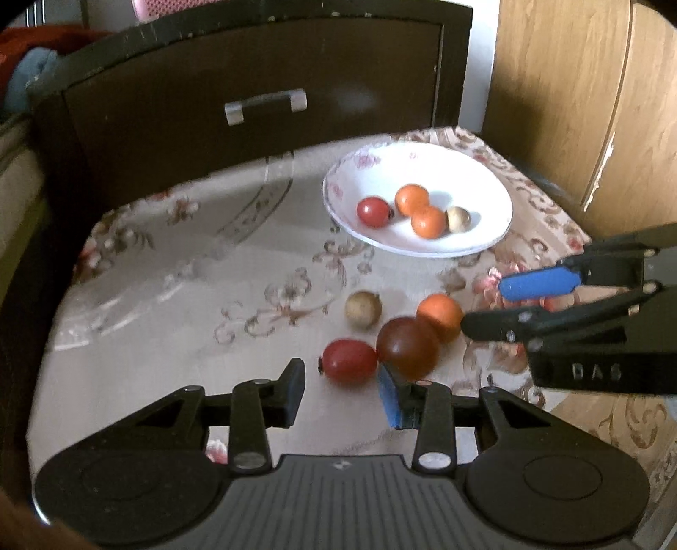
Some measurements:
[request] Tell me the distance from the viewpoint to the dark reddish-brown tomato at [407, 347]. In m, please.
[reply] Roughly 0.181 meters
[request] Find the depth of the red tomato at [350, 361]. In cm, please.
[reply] Roughly 19.1 centimeters
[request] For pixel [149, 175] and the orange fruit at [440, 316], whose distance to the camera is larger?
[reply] Pixel [149, 175]
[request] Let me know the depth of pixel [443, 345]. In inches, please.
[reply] Roughly 8.6 inches
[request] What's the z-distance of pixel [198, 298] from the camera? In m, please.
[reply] Roughly 0.249 meters
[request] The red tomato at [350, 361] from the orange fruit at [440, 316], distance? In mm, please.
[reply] Roughly 66 millimeters
